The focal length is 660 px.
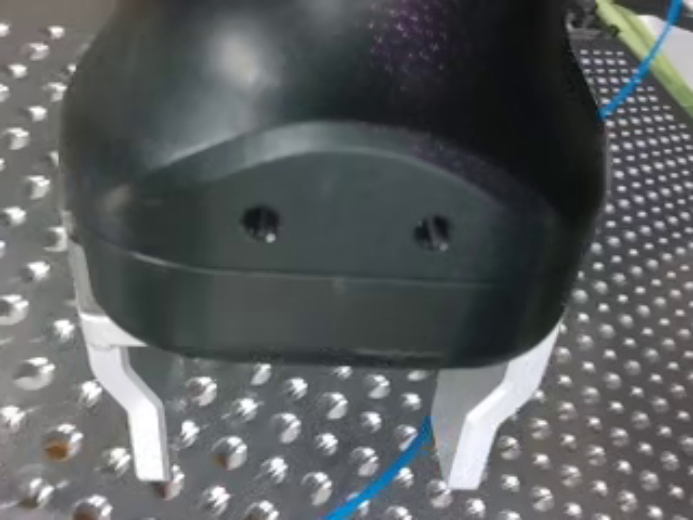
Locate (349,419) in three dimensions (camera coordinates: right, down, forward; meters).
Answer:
(0.001, 0.049, 0.201)

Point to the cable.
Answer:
(380, 482)

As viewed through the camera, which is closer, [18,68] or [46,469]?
[46,469]

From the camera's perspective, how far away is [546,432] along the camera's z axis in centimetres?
23.0

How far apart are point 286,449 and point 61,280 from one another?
80 mm

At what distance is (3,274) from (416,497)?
135mm

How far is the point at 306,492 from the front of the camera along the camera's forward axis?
0.186m

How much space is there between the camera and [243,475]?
0.594ft

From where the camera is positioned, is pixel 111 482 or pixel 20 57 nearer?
pixel 111 482

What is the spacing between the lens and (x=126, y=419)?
0.574ft

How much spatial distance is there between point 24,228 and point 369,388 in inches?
4.43

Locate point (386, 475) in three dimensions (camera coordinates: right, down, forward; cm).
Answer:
(1.2, 6.5, 19.8)

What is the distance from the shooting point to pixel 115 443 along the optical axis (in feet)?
0.562

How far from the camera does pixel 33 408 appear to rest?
0.167 meters

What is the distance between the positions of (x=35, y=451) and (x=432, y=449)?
0.378 ft

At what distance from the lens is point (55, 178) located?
196 mm

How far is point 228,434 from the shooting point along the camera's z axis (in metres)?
0.184
